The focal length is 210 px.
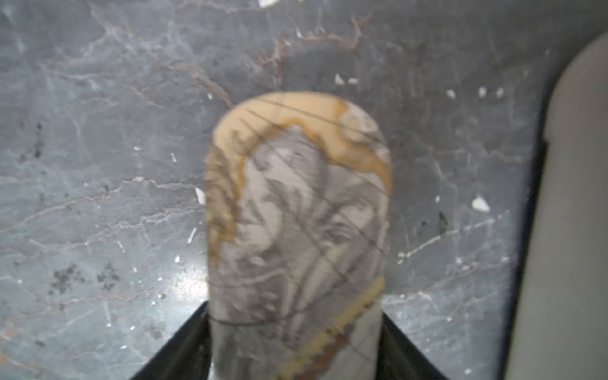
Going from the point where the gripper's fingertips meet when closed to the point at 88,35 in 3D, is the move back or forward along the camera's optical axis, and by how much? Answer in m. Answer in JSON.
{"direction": "back", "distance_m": 0.017}

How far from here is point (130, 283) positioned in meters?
0.100

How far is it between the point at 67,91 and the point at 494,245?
19.5 cm

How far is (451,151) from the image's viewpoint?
0.092 m

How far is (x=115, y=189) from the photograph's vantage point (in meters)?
0.090

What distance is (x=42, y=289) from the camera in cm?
9.9

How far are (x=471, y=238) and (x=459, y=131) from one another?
0.048 metres

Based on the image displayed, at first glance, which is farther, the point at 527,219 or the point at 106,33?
the point at 527,219

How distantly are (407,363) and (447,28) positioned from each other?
0.362 feet

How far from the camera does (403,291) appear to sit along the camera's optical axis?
10.6 centimetres

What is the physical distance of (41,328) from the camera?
4.06 inches

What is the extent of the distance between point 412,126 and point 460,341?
0.364 ft

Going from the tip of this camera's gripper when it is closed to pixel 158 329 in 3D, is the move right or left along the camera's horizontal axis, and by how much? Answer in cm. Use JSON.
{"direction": "left", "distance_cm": 6.7}

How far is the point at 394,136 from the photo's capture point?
0.090 meters

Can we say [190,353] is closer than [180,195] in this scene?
Yes

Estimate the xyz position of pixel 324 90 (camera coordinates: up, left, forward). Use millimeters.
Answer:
(37, -13, 85)

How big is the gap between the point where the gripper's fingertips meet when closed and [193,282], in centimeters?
4.9

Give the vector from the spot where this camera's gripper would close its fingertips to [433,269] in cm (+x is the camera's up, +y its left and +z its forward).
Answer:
(1.5, -6.9, 0.9)

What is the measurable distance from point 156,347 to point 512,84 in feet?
0.647

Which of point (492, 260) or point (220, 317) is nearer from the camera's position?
point (220, 317)

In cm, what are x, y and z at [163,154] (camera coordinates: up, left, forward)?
(1.4, 5.3, 8.8)

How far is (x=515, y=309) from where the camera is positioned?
111 millimetres

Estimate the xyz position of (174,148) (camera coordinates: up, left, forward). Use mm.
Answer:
(16, 48, 88)

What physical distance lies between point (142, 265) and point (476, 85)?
162mm

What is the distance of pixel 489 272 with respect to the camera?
4.16 inches
